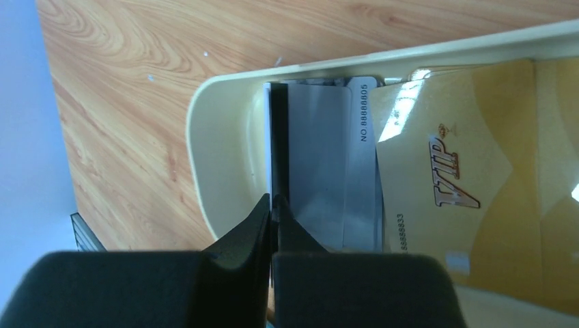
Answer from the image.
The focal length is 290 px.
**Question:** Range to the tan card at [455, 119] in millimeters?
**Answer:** About 106mm.

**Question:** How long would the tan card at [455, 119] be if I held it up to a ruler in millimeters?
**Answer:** 84mm.

